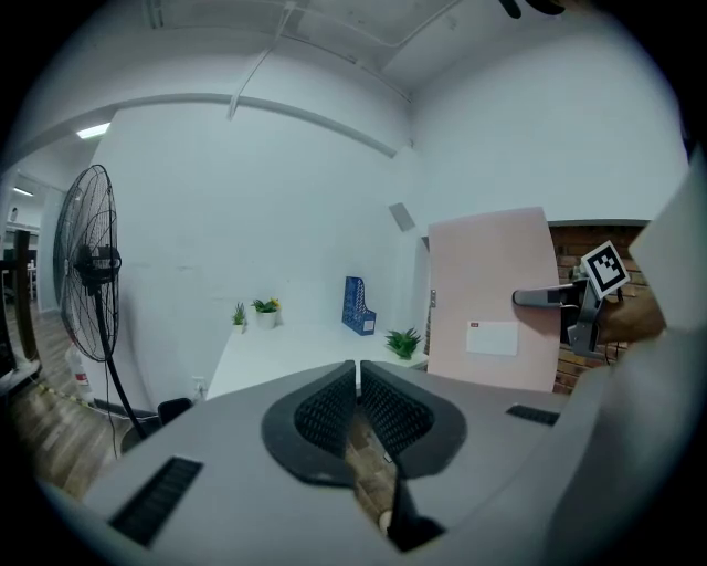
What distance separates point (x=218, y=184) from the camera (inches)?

Roughly 25.9 inches

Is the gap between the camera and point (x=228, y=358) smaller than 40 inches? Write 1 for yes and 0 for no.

1

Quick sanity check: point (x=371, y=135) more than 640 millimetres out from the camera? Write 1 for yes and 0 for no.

1

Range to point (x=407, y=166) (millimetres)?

Roughly 1123 millimetres

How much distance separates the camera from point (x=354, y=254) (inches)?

Roughly 42.4 inches

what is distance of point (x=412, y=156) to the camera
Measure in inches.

Roughly 42.9 inches

